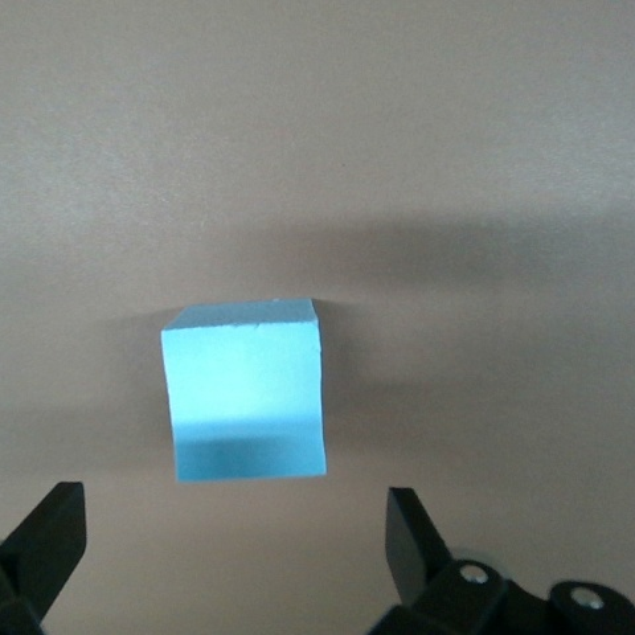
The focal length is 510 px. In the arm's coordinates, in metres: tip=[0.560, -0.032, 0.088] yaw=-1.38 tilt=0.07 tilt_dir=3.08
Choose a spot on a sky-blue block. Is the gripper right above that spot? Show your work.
Sky-blue block: pixel (242, 360)
Where the gripper would land: (243, 470)
Error right in the image: about 0.000 m
Error up in the image: about 0.044 m
Image right, in the arm's axes = (cos(yaw), sin(yaw)) = (cos(-1.38), sin(-1.38)) = (0.190, -0.982)
Image up, in the arm's axes = (-sin(yaw), cos(yaw)) = (0.982, 0.190)
Move = error right * image right + error up * image up = 0.000 * (0.190, -0.982) + 0.044 * (0.982, 0.190) = (0.043, 0.008) m
Goal = tip + move = (0.560, -0.032) + (0.043, 0.008) = (0.603, -0.024) m
Distance to move = sqrt(0.043^2 + 0.008^2) = 0.044 m
Lined up (within 0.02 m)? 0.044 >= 0.02, so no
